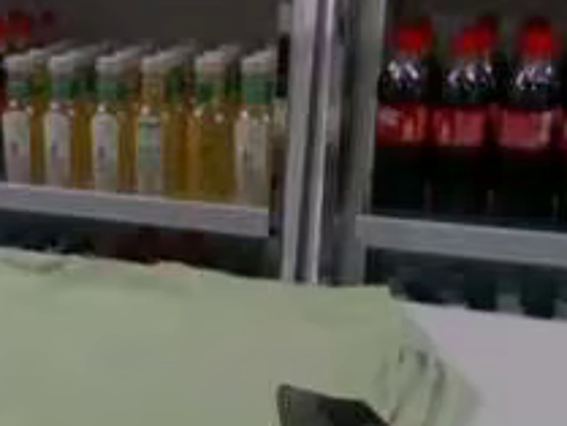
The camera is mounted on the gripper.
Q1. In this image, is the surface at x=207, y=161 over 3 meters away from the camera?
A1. No.

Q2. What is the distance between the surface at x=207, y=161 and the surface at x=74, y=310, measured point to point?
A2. About 0.65 meters.

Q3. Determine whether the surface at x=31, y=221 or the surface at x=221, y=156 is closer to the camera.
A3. The surface at x=221, y=156.

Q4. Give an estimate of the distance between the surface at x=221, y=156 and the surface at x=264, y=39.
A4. About 0.34 meters.

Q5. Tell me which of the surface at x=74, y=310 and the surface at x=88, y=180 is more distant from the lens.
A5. The surface at x=88, y=180.

